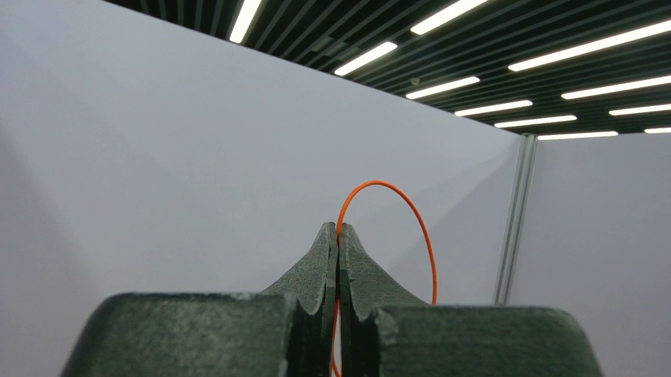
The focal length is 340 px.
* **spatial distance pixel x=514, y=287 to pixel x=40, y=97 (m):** 1.07
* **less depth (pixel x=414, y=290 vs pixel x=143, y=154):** pixel x=143, y=154
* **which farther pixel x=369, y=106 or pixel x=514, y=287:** pixel x=514, y=287
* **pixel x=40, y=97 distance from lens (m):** 0.48
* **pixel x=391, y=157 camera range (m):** 0.76
